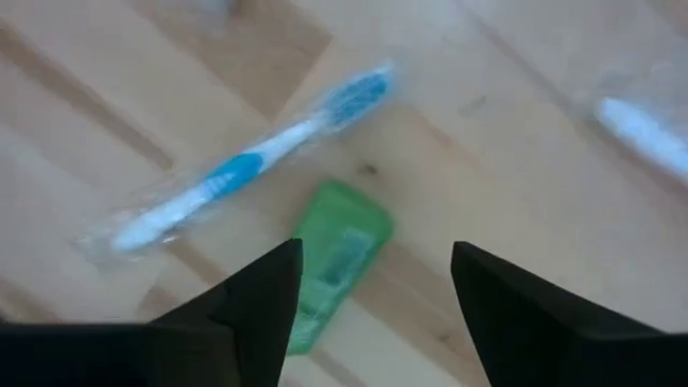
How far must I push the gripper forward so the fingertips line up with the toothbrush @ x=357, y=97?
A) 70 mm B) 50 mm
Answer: B
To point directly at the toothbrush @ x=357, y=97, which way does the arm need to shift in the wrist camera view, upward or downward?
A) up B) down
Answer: A
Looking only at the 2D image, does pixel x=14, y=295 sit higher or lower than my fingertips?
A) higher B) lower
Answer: B
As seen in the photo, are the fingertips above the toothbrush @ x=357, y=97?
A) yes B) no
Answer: B
